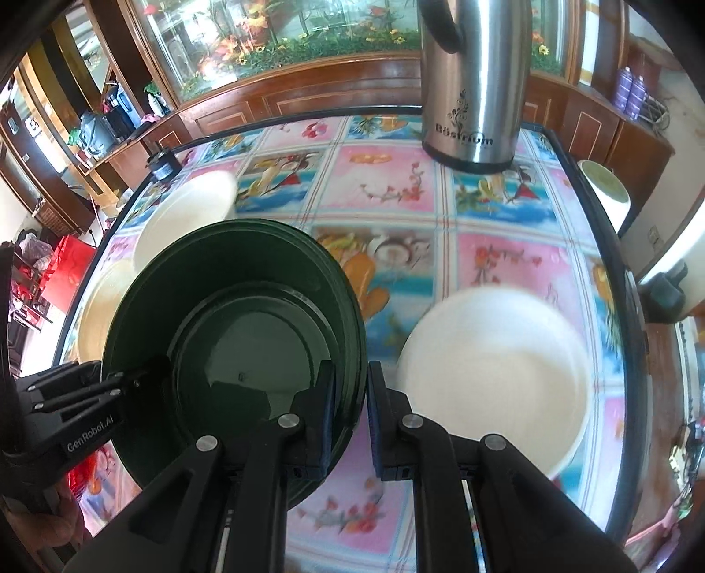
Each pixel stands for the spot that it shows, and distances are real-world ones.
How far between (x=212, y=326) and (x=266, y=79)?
3.712ft

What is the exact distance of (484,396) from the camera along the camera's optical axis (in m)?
0.164

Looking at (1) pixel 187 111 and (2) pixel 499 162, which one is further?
(1) pixel 187 111

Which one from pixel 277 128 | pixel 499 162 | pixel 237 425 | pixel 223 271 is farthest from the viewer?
pixel 277 128

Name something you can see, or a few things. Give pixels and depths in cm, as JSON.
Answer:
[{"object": "steel kettle", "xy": [474, 84], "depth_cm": 18.2}, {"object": "green bowl", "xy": [247, 318], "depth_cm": 18.3}, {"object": "table", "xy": [397, 185], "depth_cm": 27.7}]

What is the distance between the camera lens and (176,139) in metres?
1.023

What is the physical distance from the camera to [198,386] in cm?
16.7

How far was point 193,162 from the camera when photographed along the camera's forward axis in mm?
420

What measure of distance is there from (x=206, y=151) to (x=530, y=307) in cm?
56.6

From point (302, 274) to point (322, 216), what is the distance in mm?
134

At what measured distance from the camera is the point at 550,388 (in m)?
0.143

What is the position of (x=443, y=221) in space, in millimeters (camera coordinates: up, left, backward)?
(75, -90, -244)

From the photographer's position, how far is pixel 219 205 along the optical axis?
282mm

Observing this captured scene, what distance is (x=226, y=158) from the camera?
38.9 cm

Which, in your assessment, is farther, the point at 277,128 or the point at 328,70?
the point at 328,70

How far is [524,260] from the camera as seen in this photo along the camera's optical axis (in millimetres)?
210

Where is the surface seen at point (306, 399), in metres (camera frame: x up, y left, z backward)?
(-0.035, 0.016, -0.091)

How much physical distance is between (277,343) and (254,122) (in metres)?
0.475
